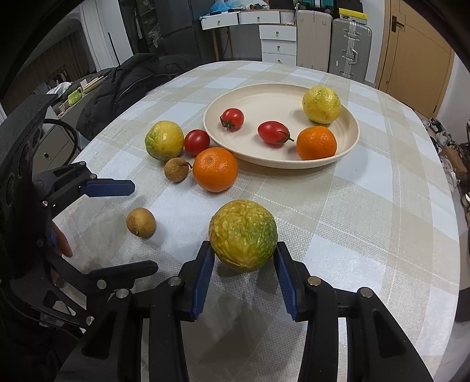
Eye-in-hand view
Operator: how wide the wrinkled yellow-green fruit at (243, 234) is (cm)? Round it. Tell me briefly.
Robot: It's about 4cm across.
Operator: How wide should I open the fingers to get around the large orange at (215, 169) (cm)? Round it. Tell me briefly.
Robot: Best guess: 4cm.
Operator: Which is the closer of the two, the yellow fruit at (321, 104) or the large orange at (215, 169)? Tell me briefly.
Robot: It looks like the large orange is nearer.
Operator: need distance the yellow fruit at (321, 104) to the large orange at (215, 169)
Answer in cm. Round it. Tell me briefly.
Robot: My estimate is 16cm.
Operator: how far between the table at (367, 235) and the plate at (223, 97)
Answer in cm. Round it. Tell me briefly.
Robot: Looks like 26cm.
Operator: What's the depth of the small orange at (316, 142) in this frame (cm)? Round it. Tell me briefly.
Robot: It's 15cm away.
